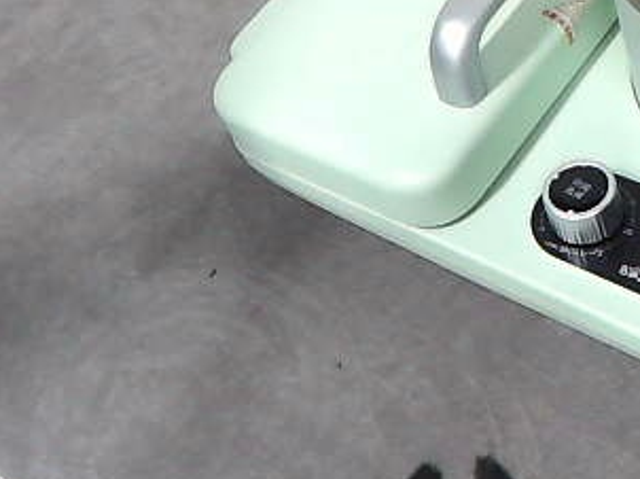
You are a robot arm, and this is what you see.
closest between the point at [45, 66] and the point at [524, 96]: the point at [524, 96]
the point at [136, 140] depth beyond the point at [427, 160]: 9 in
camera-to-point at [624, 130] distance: 17 in
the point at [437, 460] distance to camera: 17 in
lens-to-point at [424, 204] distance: 17 in
